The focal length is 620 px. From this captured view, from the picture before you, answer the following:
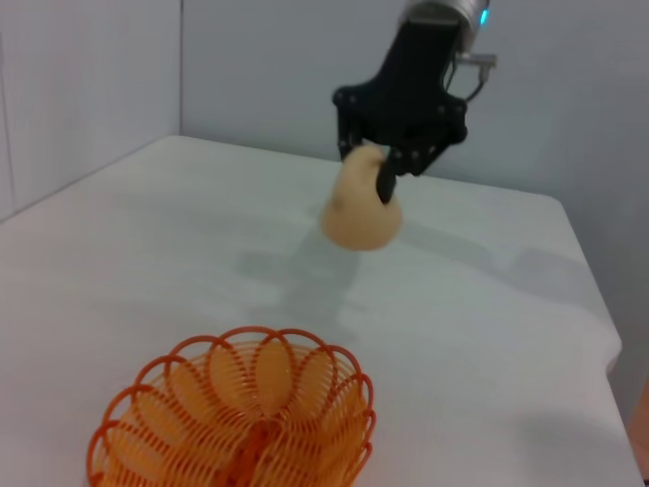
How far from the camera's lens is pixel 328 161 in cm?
91.8

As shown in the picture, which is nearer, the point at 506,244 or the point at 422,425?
the point at 422,425

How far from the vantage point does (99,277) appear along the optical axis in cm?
53.5

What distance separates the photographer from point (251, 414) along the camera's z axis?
375 mm

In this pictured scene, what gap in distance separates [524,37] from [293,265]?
17.76 inches

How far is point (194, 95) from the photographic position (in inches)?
36.70

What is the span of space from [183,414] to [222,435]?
1.01 inches

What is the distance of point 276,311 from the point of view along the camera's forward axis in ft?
1.700

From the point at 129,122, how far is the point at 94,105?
85 mm

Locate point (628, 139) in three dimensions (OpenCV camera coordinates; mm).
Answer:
(406, -140, 817)

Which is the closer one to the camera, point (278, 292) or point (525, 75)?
point (278, 292)

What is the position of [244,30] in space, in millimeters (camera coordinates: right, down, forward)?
(-103, -303, 876)

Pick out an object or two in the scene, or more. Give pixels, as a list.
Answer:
- pastry [361,208]

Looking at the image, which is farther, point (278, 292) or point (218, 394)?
point (278, 292)

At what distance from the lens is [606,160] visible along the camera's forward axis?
32.88 inches

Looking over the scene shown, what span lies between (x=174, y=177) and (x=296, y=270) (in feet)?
0.892

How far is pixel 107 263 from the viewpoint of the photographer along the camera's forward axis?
55.9 cm

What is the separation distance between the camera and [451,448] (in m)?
0.396
